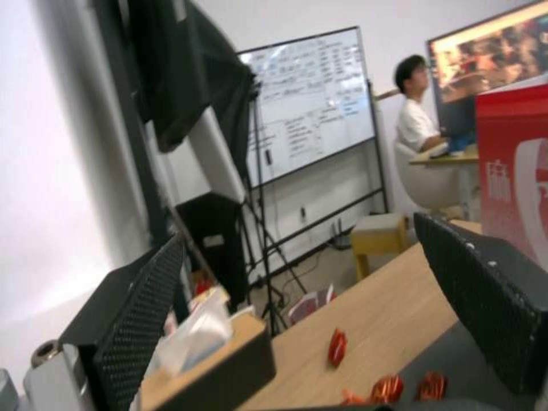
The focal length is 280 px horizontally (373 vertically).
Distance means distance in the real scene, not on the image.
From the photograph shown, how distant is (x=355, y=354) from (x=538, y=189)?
323 millimetres

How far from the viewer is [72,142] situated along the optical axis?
44.6 cm

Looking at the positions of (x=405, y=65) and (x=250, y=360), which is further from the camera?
(x=405, y=65)

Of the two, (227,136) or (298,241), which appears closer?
(227,136)

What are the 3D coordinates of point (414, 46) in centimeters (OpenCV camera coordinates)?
(161.5, -137.9, 314.0)

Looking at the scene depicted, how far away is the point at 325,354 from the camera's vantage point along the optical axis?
52.4cm

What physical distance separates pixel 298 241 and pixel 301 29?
1573 millimetres

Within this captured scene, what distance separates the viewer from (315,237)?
3062 mm

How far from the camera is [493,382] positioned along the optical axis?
1.215 feet

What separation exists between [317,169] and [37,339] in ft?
9.112

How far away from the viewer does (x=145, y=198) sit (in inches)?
24.44

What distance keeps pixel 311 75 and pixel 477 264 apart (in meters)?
2.686

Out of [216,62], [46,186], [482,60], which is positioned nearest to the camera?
[46,186]

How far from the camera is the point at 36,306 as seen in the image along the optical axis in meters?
0.426

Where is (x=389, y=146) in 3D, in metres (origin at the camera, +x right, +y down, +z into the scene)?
(1.291, -0.513, 3.084)

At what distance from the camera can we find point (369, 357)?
48.0cm

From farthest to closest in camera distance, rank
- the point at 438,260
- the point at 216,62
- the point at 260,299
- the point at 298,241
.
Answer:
the point at 298,241
the point at 260,299
the point at 216,62
the point at 438,260

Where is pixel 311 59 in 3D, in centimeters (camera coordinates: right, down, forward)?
(36.2, -103.3, 257.6)

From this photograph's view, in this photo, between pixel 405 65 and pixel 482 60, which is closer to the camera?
pixel 482 60

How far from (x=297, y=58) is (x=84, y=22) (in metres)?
2.100

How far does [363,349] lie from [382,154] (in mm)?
2876

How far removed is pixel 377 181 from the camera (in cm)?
337.3

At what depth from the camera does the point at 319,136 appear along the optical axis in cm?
269.5
